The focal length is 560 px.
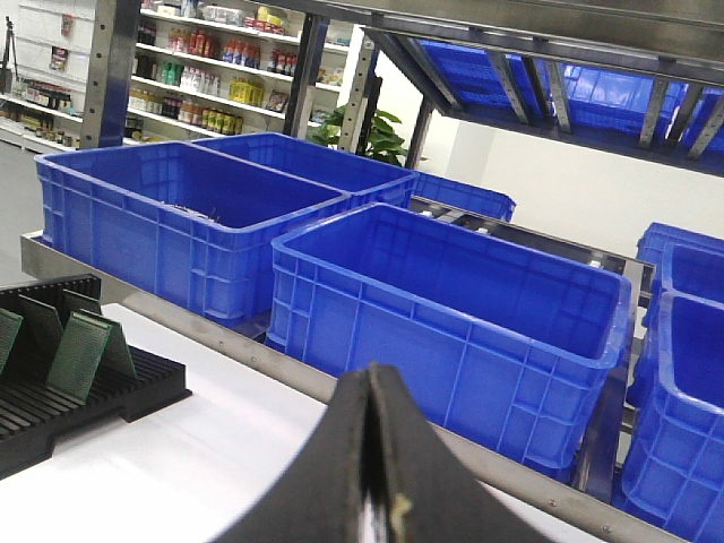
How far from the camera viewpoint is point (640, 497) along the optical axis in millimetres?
575

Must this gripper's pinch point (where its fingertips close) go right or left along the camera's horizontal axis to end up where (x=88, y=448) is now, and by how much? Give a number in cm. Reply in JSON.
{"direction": "left", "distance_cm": 26.0}

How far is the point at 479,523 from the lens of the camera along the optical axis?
0.210ft

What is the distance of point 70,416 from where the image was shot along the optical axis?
52.7 centimetres

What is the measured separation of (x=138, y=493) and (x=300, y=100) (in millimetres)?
1279

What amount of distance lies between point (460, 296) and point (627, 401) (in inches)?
11.26

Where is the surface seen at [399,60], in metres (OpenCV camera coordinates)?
(0.142, -0.679, 1.917)

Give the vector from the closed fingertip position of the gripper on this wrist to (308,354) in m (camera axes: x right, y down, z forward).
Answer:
(-0.070, 0.095, 0.621)

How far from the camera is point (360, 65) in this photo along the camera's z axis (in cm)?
187.5

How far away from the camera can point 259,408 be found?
26.55 inches

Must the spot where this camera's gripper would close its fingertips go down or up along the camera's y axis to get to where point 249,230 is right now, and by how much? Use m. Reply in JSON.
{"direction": "up", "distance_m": 0.071}

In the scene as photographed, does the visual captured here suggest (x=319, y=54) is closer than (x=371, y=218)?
No

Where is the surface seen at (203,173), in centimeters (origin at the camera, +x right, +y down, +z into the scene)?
(-31.9, -17.5, 114.6)

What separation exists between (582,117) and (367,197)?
145.0cm

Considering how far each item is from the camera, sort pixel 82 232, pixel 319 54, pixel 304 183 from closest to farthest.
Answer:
1. pixel 82 232
2. pixel 304 183
3. pixel 319 54

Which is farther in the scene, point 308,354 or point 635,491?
point 308,354

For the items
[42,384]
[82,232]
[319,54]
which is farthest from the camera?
[319,54]

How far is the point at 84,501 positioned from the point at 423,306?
1.233 ft

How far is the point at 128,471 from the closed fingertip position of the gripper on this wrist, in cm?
48.7

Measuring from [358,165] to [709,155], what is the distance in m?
1.53

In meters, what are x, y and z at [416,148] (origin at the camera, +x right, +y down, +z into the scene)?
(0.265, -0.500, 2.531)

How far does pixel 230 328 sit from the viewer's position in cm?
79.0

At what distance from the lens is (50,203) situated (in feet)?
2.98

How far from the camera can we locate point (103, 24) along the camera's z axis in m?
1.00

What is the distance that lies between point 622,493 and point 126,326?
26.28 inches

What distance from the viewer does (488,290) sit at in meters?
0.91

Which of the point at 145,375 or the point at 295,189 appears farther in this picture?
the point at 295,189
